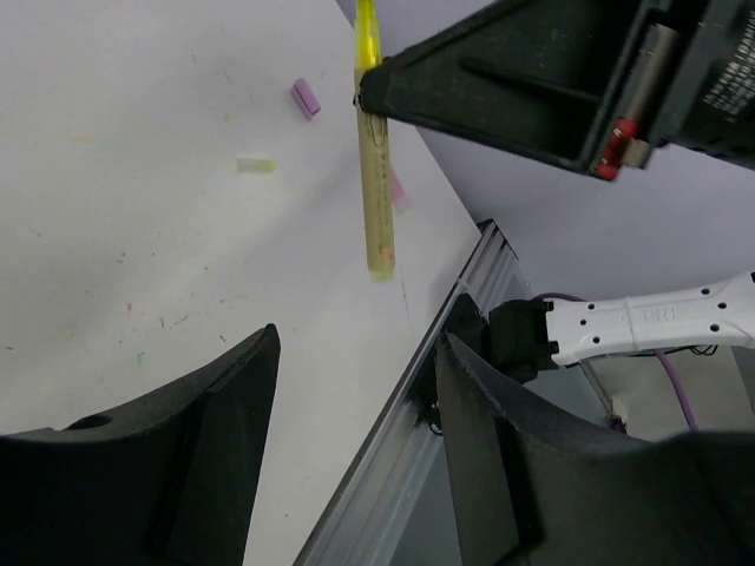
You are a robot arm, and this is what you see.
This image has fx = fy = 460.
Query: Find the left/right offset of the yellow pen located at (371, 126) relative to the tips of the gripper.
Result: right by 0.3 cm
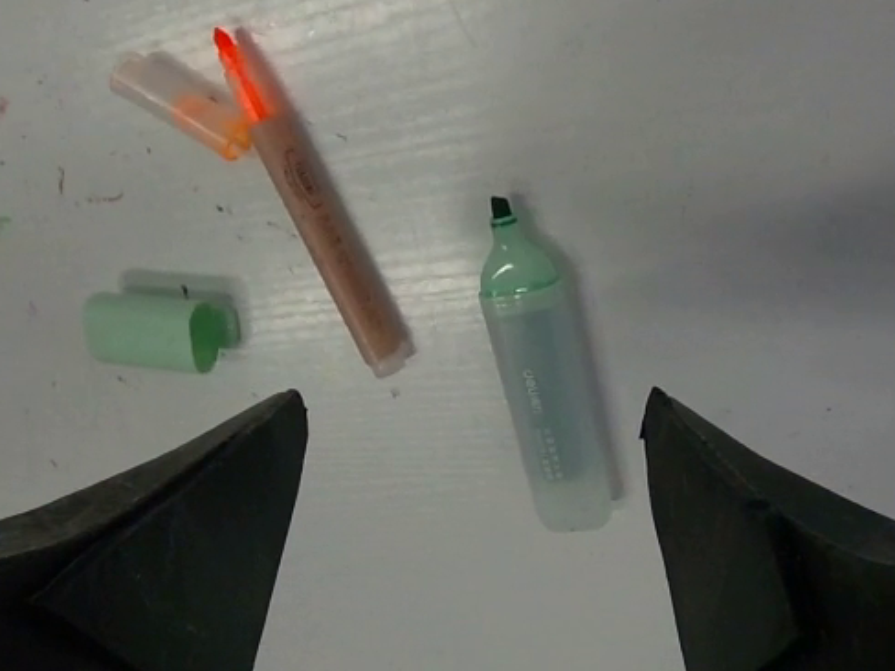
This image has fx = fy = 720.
Query: Find the left/right offset of the mint green cap located at (145, 330) relative to the tips of the gripper.
Result: left by 10.4 cm
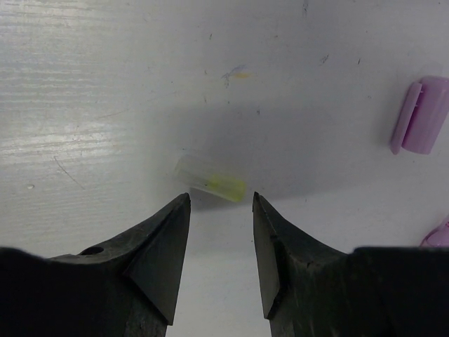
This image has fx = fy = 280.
Query: Find the left/right offset of the purple cap located at (424, 110) relative to the tips of the gripper.
Result: right by 10.9 cm
